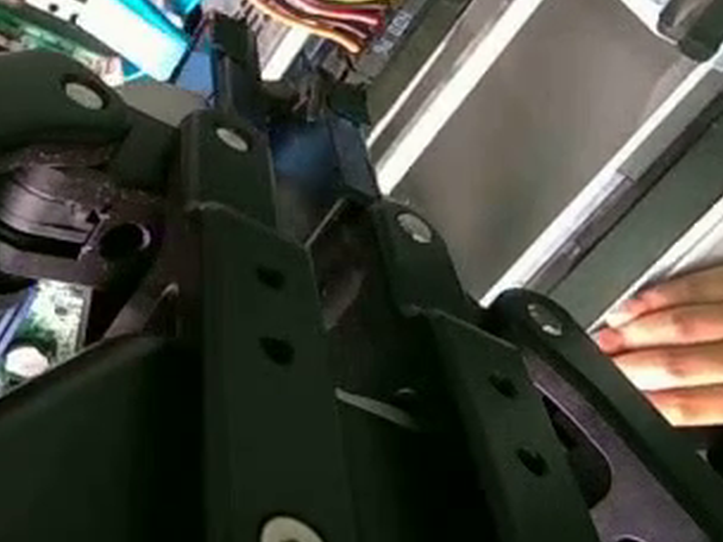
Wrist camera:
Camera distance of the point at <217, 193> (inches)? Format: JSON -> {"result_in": 4.1}
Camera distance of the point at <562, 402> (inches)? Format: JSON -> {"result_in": 4.7}
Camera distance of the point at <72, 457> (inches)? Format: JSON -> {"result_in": 2.8}
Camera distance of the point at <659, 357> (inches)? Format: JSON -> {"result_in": 19.8}
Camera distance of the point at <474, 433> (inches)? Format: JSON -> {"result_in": 3.5}
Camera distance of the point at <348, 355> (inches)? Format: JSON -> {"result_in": 4.6}
